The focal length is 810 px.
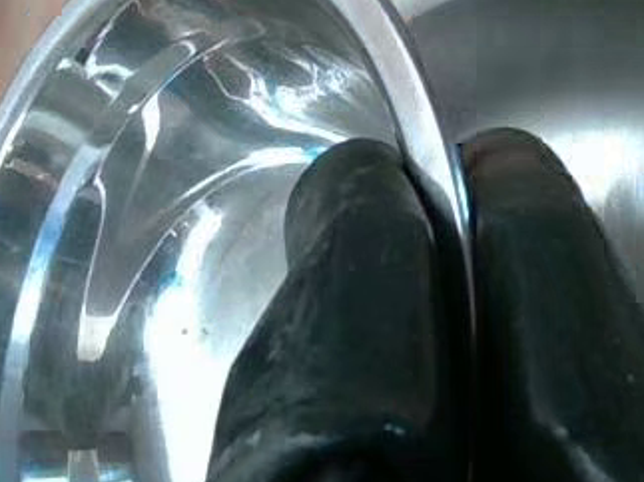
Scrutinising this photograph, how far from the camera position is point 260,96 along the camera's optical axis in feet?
0.49

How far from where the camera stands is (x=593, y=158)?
0.509ft

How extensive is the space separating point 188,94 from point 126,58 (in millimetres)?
13

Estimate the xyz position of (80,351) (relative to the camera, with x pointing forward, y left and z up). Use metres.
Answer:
(0.180, 0.052, -0.024)

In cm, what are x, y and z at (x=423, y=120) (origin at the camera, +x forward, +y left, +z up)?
(8.1, -1.0, 1.2)

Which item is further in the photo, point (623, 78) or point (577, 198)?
point (623, 78)

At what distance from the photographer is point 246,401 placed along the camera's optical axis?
0.206ft

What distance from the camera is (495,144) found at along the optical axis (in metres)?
0.08

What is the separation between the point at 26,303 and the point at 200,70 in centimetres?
6.7

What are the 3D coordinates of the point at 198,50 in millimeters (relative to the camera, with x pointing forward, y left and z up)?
(149, 22, 34)

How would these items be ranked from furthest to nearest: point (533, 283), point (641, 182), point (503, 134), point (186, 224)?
point (186, 224)
point (641, 182)
point (503, 134)
point (533, 283)

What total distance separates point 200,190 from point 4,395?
0.202 ft

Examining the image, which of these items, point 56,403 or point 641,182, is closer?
point 641,182

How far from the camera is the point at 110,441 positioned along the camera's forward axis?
17.5 centimetres

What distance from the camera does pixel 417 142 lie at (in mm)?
80

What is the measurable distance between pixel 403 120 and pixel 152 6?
0.254ft

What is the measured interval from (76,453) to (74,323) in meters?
0.03

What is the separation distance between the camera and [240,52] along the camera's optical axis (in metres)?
0.14

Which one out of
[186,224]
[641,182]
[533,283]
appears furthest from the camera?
[186,224]

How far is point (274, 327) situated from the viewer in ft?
0.21

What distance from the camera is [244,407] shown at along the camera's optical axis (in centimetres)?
6.3

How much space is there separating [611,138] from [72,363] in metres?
0.12

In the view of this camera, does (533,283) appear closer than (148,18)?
Yes
